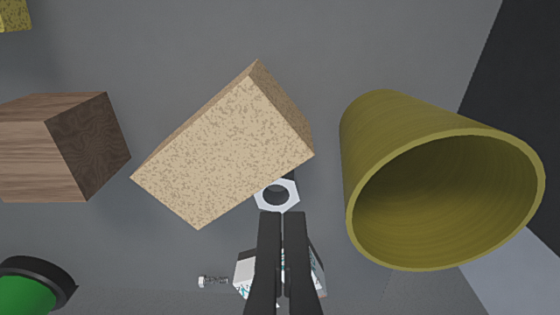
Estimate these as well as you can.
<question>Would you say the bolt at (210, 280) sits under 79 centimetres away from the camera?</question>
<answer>Yep.</answer>
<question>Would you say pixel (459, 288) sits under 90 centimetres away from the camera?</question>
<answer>Nope.</answer>
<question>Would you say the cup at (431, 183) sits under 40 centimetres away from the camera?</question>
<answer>Yep.</answer>
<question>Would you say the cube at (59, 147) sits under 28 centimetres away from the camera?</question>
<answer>Yep.</answer>
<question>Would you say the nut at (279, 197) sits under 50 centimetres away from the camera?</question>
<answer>Yep.</answer>
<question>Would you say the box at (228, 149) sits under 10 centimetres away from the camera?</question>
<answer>Nope.</answer>
